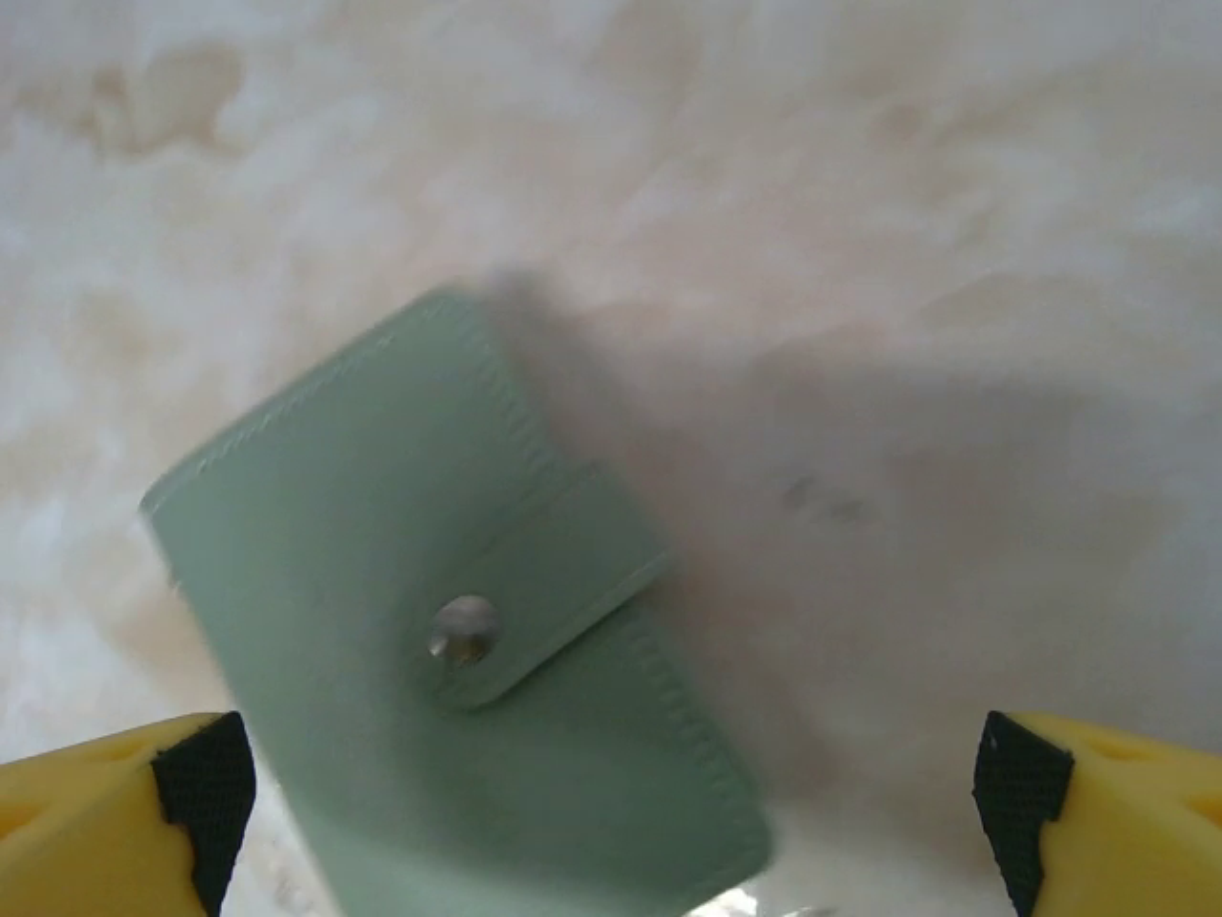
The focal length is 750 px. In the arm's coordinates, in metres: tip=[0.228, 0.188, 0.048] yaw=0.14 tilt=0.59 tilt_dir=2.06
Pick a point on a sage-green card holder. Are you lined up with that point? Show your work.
Sage-green card holder: at (499, 753)
Going straight down, the gripper lands at: (650, 709)
Gap right in the picture ≈ -0.025 m
Gap up in the picture ≈ -0.009 m
Picture right, in the arm's axes = (cos(yaw), sin(yaw)) = (cos(0.14), sin(0.14)) = (0.990, 0.140)
Picture up, in the arm's axes = (-sin(yaw), cos(yaw)) = (-0.140, 0.990)
Move = gap right × picture right + gap up × picture up = -0.025 × (0.990, 0.140) + (-0.009) × (-0.140, 0.990) = (-0.023, -0.012) m
Target = tip + move = (0.228, 0.188) + (-0.023, -0.012) = (0.205, 0.176) m
Distance to move = √((-0.023)² + (-0.012)²) = 0.026 m
Lined up (within 0.02 m)? 0.026 ≥ 0.02, so no
